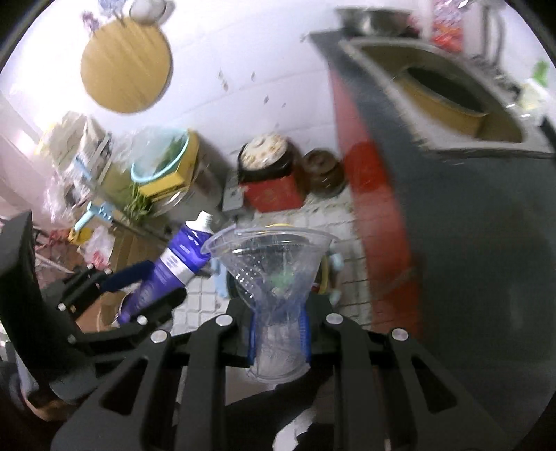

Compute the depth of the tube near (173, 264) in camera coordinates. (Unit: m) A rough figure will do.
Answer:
roughly 0.17 m
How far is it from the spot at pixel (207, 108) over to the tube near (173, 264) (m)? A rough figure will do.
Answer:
roughly 0.90 m
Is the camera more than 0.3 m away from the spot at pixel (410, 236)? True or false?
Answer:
false
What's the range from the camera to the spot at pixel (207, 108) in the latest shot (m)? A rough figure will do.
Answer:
roughly 0.82 m
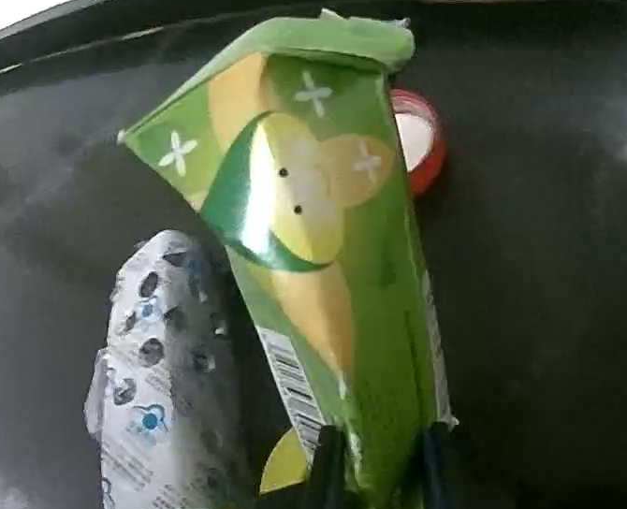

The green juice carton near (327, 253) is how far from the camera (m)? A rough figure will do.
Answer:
roughly 0.09 m
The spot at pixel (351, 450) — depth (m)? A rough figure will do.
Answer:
roughly 0.10 m
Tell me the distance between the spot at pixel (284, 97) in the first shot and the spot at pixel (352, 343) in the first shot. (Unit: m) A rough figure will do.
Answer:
roughly 0.95 m
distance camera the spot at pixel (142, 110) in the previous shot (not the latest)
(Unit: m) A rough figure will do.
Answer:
roughly 0.74 m
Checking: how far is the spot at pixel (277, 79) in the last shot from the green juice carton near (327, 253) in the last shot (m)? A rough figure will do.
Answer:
roughly 0.03 m
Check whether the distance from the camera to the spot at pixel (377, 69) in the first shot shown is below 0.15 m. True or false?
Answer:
false
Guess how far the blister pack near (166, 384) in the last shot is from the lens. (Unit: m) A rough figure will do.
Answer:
roughly 0.19 m
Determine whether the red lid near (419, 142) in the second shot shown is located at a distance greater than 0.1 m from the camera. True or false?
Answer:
true
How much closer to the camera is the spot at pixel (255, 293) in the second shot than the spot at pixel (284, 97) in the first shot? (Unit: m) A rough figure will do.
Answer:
0.70 m
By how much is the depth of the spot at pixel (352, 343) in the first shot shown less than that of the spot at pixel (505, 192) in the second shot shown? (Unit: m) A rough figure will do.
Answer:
0.14 m
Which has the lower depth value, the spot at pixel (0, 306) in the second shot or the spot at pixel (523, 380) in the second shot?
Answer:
the spot at pixel (523, 380) in the second shot
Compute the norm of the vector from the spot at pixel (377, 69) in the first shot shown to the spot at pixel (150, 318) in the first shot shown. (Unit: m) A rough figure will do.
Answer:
roughly 0.50 m
